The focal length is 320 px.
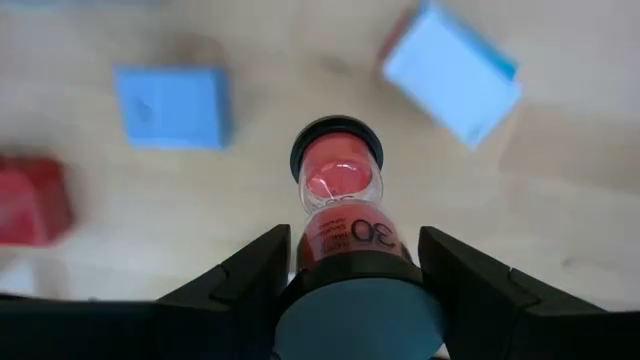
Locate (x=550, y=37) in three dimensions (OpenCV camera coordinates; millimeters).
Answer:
(134, -86, 189)

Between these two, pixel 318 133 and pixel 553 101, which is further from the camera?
pixel 553 101

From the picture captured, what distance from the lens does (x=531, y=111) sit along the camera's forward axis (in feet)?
0.677

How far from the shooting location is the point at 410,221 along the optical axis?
0.240 metres

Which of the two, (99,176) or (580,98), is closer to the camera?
(580,98)

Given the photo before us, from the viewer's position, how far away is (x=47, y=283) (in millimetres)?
267

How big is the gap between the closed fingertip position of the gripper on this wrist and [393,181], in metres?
0.125

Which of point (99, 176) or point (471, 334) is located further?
point (99, 176)

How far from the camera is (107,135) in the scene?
215 millimetres

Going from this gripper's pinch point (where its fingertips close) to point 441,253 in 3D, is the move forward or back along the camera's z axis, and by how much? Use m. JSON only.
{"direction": "back", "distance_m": 0.022}

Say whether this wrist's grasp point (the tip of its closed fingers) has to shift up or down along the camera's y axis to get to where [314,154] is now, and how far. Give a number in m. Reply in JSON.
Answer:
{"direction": "up", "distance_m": 0.032}

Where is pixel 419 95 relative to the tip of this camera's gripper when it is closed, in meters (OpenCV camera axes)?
(0.036, -0.061, 0.045)

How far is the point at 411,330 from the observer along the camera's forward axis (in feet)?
0.265

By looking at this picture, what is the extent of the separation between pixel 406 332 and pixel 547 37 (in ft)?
0.650

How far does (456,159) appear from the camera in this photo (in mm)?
220

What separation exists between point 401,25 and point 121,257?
0.866 ft

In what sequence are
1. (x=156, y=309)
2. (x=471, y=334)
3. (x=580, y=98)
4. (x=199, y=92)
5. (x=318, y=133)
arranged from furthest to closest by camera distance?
(x=580, y=98) → (x=199, y=92) → (x=318, y=133) → (x=471, y=334) → (x=156, y=309)

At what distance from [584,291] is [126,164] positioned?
1.218 ft

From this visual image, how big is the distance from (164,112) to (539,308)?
0.617ft

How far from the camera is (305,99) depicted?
204 millimetres

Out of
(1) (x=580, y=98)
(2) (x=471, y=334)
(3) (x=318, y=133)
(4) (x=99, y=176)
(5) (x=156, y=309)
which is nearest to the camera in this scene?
(5) (x=156, y=309)

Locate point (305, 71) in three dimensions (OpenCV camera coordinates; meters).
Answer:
(-0.011, -0.068, 0.198)

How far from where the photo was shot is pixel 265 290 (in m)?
0.078

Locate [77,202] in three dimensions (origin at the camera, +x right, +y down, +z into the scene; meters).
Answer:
(-0.180, 0.014, 0.235)

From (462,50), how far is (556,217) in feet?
0.543

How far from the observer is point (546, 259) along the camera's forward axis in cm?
25.3

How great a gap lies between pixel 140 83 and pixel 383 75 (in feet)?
0.456
